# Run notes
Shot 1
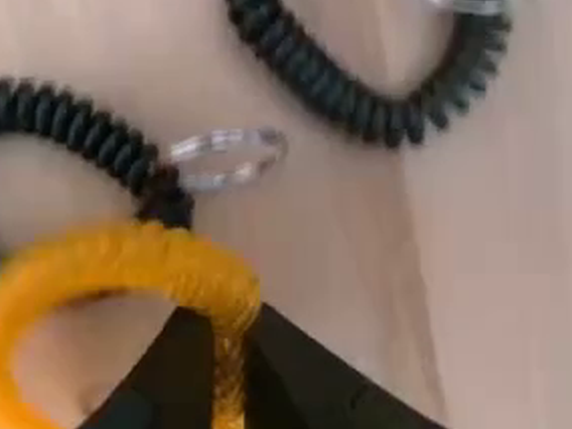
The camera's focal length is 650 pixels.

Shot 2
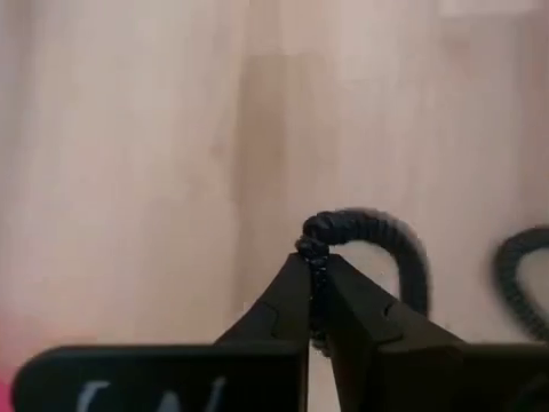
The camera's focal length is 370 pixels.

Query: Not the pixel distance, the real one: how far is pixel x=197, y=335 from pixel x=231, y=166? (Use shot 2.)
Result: Between pixel x=197, y=335 and pixel x=231, y=166, the distance is 79 millimetres.
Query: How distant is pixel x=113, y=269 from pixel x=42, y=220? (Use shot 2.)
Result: From pixel x=42, y=220 to pixel x=113, y=269 it is 45 millimetres.
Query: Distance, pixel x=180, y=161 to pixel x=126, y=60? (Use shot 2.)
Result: From pixel x=180, y=161 to pixel x=126, y=60 it is 61 millimetres.
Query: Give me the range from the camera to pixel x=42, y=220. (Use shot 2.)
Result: The depth of pixel x=42, y=220 is 183 millimetres.
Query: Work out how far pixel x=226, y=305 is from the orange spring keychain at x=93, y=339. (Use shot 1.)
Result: As the crow flies, pixel x=226, y=305 to the orange spring keychain at x=93, y=339 is 35 millimetres.
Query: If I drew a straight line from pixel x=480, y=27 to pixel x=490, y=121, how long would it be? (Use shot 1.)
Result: The direct distance between pixel x=480, y=27 and pixel x=490, y=121 works out to 18 millimetres.
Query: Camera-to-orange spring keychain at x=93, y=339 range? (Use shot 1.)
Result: The photo places the orange spring keychain at x=93, y=339 at a depth of 120 millimetres.
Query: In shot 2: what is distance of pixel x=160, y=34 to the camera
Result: The range from the camera to pixel x=160, y=34 is 187 millimetres.
